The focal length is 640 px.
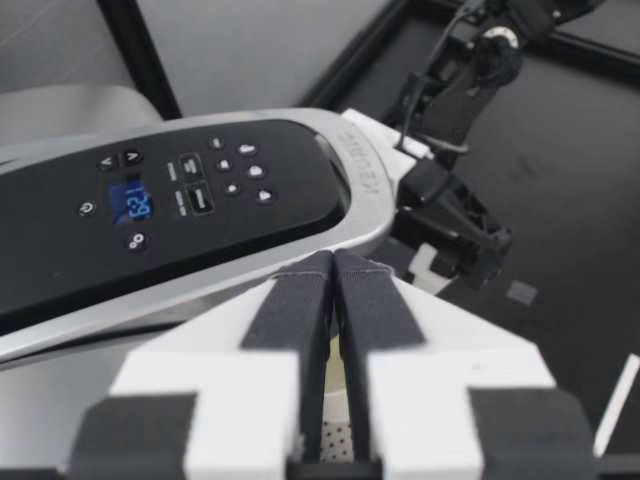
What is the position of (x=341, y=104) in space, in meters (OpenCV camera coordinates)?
(0.002, -0.149, 0.718)

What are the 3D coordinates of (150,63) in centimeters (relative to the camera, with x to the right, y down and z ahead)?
(-14.5, -13.3, 48.7)

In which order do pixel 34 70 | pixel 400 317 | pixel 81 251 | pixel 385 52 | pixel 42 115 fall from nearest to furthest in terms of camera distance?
pixel 400 317 → pixel 81 251 → pixel 42 115 → pixel 34 70 → pixel 385 52

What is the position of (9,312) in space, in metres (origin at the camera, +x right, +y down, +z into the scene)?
(-0.133, 0.031, 0.257)

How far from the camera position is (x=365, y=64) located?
29.33 inches

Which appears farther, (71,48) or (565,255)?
(565,255)

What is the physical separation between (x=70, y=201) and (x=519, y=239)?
42.7cm

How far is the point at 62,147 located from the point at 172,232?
0.09 meters

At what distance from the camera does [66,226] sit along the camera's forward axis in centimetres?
28.2

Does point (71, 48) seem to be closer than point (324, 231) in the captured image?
No

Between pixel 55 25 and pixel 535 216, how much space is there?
1.442 feet

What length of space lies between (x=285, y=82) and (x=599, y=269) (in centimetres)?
36.4

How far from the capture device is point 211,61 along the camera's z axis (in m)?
0.56

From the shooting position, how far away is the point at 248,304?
8.8 cm

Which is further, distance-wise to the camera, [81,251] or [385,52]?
[385,52]

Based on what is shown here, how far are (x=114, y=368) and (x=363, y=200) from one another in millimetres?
134

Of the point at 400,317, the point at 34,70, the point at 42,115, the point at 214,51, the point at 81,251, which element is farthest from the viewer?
the point at 214,51

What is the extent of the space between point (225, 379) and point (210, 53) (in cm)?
53.2

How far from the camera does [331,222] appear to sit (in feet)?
0.97

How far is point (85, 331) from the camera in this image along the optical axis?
10.21 inches

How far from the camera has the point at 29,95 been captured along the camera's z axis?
0.36 m

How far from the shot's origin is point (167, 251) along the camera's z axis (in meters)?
0.27

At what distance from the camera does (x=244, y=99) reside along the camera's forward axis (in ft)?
2.06
